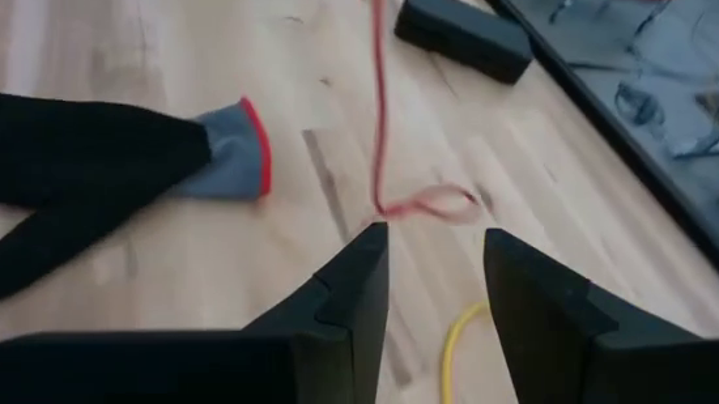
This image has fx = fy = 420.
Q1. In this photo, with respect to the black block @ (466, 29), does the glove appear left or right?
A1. left

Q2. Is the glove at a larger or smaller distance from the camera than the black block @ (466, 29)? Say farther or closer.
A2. closer

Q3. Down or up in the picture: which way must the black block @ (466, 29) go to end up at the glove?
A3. down

